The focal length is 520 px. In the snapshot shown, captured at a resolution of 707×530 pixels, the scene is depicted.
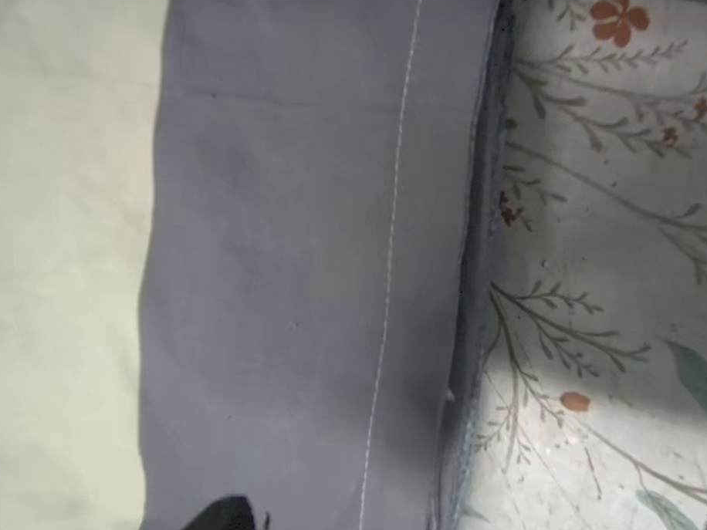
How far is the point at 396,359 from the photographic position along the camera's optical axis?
0.140m

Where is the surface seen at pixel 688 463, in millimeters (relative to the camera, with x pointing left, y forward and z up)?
(-93, 130, -52)

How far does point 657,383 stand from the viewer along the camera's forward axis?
0.131m

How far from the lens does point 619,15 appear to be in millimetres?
123

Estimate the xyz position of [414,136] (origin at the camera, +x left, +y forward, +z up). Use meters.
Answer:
(-0.015, 0.126, 0.030)

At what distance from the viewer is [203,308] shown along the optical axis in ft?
0.520

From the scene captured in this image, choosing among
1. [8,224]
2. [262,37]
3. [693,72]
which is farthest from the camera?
[8,224]

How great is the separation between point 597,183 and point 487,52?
0.047 meters

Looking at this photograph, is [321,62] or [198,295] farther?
[198,295]

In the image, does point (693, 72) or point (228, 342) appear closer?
point (693, 72)

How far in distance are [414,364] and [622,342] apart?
0.059 m

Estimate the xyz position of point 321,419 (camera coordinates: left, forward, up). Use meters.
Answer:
(0.007, 0.150, -0.038)

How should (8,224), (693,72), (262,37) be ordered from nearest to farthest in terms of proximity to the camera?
1. (693,72)
2. (262,37)
3. (8,224)

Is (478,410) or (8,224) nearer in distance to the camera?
(478,410)

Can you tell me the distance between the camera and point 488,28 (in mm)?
114

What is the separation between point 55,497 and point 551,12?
20.4cm

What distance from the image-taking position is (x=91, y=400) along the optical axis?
0.182m

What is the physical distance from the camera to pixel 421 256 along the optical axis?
0.131m

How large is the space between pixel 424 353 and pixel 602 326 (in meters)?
0.051

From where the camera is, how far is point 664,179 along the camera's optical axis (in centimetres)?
12.3

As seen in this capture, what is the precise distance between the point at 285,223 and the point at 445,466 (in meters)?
0.074

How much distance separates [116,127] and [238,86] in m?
0.040

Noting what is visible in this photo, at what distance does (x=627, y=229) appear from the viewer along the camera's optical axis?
0.130 meters
